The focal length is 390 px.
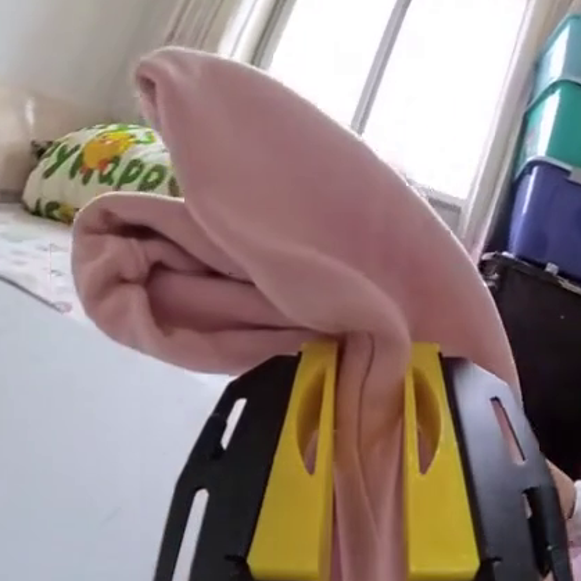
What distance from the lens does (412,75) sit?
1953 mm

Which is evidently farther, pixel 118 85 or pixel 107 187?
pixel 118 85

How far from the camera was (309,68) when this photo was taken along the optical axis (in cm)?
218.9

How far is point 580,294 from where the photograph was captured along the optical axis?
988mm

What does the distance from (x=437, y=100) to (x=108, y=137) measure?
5.517 feet

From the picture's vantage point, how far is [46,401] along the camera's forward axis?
15.26 inches

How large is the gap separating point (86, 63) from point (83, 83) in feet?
0.437

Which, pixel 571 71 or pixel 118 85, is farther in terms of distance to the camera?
pixel 118 85

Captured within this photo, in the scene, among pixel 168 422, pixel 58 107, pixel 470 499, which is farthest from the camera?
pixel 58 107

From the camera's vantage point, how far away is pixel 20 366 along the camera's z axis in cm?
44.2

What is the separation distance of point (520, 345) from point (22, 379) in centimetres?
125.6

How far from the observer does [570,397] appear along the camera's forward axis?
1.006 metres

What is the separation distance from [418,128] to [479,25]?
761 millimetres

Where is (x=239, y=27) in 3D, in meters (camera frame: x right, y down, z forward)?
(-0.369, -1.580, 2.078)

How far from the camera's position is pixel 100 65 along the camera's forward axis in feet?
7.198

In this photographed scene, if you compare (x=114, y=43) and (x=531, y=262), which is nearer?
(x=531, y=262)

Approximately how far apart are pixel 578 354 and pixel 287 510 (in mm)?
1320

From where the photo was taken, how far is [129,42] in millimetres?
2291

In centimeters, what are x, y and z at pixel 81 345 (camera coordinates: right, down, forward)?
(-32.5, 7.7, 55.8)

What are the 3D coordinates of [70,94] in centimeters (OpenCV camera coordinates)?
(-140.2, -121.0, 209.0)

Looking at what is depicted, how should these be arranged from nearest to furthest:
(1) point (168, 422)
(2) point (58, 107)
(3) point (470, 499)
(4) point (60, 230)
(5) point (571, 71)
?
(3) point (470, 499) → (1) point (168, 422) → (5) point (571, 71) → (4) point (60, 230) → (2) point (58, 107)

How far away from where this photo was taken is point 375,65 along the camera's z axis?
201.5 cm

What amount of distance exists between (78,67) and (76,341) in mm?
2325
